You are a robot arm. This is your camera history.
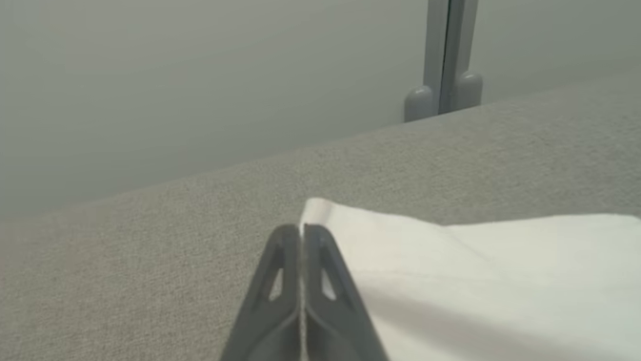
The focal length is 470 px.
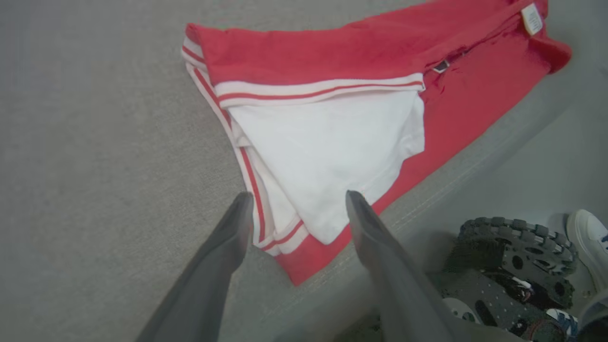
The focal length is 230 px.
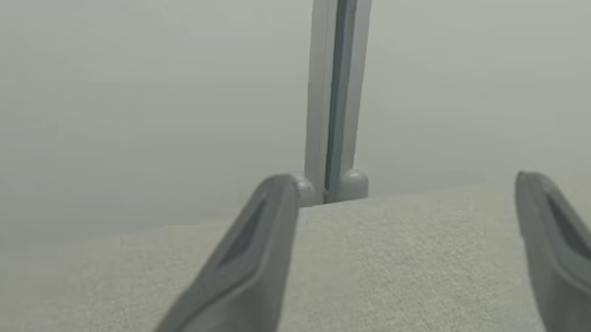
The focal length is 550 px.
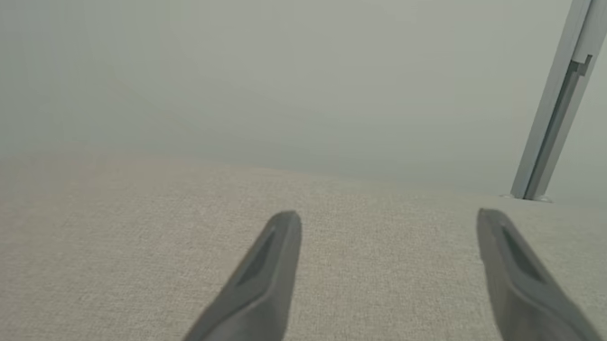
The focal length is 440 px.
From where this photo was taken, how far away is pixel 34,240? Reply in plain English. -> 34.0 centimetres, roughly.
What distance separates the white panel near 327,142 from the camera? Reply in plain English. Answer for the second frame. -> It's roughly 17.6 centimetres from the lens.
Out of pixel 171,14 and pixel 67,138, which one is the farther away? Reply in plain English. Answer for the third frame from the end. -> I'd go with pixel 171,14.
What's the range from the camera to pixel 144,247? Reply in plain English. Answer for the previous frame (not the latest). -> Roughly 34.0 centimetres from the viewpoint.
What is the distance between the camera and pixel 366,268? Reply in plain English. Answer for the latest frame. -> Somewhere near 31.2 centimetres.
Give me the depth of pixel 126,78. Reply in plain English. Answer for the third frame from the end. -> It's 17.0 centimetres away.
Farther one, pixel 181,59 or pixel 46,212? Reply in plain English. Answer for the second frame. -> Pixel 181,59, I'd say.
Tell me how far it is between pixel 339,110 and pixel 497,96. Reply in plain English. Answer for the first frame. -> Just about 24.2 centimetres.
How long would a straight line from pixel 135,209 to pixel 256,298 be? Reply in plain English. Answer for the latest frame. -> Estimated: 32.7 centimetres.
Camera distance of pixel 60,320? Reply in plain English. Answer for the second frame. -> That's 13.0 centimetres.
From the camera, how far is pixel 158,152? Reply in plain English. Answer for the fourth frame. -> Roughly 80.6 centimetres.
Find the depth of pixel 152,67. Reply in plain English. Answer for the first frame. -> Roughly 50.6 centimetres.
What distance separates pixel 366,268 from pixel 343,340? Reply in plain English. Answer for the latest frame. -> Somewhere around 7.1 centimetres.
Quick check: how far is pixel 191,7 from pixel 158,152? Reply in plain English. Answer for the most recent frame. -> Looks like 24.6 centimetres.
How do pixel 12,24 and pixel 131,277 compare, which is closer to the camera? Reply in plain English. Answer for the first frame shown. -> pixel 131,277
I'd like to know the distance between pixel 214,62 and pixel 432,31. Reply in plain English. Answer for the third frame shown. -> Estimated: 26.5 centimetres.
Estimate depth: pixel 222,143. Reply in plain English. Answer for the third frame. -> Pixel 222,143 sits about 63.7 centimetres away.
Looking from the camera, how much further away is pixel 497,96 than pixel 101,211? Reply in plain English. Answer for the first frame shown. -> About 40.2 centimetres.
